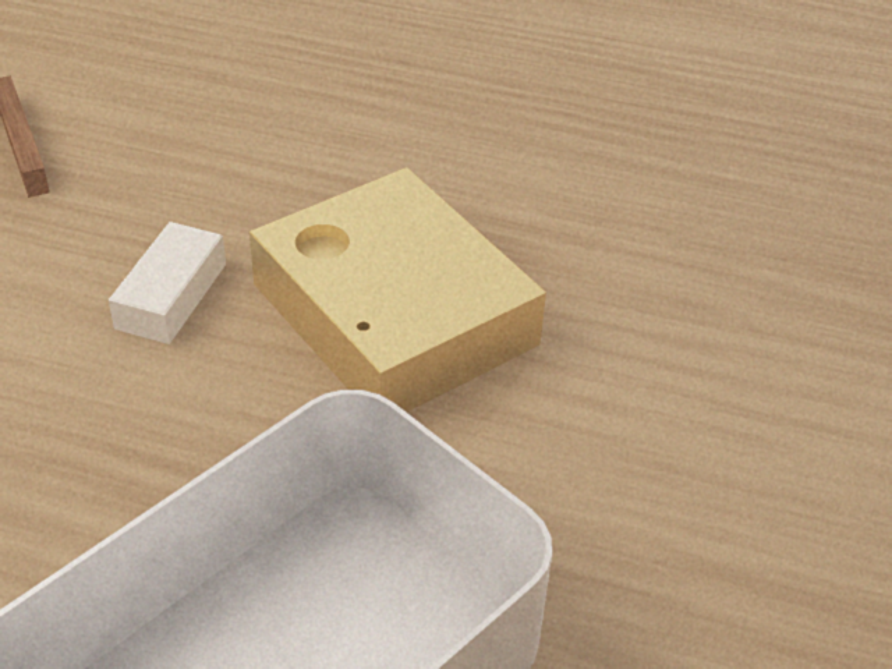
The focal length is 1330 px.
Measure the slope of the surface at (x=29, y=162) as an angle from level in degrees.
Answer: 1
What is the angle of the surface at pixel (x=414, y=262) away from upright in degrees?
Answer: 90
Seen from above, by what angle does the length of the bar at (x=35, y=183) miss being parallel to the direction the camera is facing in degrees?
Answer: 25
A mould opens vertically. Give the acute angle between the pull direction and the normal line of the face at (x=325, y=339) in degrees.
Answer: 90
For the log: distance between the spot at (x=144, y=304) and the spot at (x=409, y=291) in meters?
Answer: 0.107
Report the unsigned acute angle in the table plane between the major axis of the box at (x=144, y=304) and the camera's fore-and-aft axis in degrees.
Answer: 17
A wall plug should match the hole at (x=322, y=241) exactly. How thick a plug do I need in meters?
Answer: 0.022
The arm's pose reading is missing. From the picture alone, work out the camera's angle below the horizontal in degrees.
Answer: 44
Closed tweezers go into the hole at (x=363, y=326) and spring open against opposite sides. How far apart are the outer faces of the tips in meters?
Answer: 0.005
